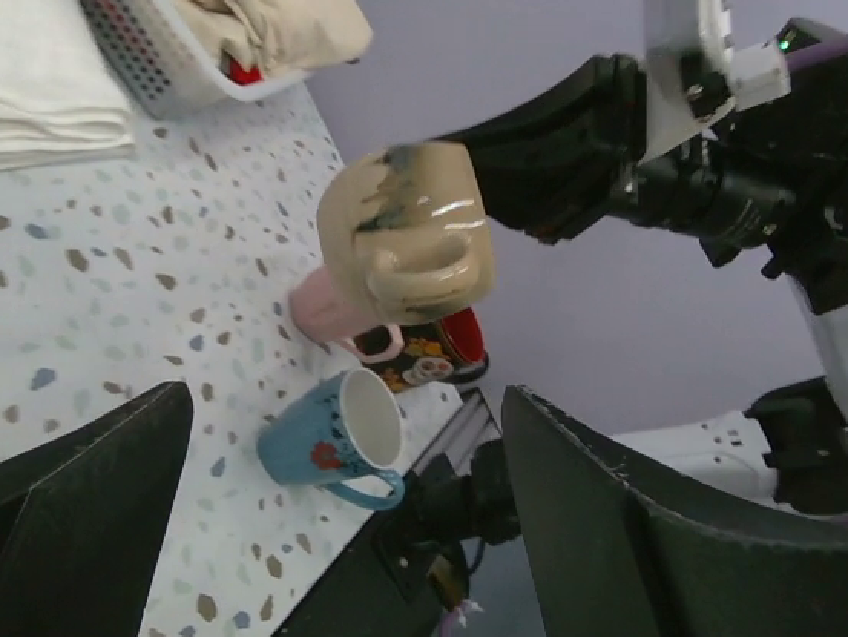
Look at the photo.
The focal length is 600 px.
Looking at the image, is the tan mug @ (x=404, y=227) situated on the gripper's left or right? Right
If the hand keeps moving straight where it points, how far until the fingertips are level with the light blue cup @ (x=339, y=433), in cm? 13.7 centimetres
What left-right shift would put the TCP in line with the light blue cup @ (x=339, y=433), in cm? Left by 1.9 centimetres
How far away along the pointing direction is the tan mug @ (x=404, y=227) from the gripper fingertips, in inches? 5.6 inches
